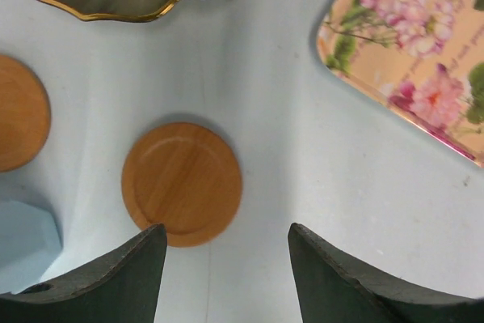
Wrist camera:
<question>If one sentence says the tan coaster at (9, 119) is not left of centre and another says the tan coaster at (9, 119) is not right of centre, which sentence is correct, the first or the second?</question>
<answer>the second</answer>
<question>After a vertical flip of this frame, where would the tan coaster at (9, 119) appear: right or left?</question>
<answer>left</answer>
